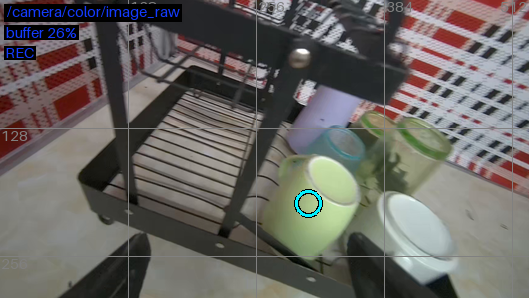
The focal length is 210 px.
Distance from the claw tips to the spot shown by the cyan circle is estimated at 13 centimeters.
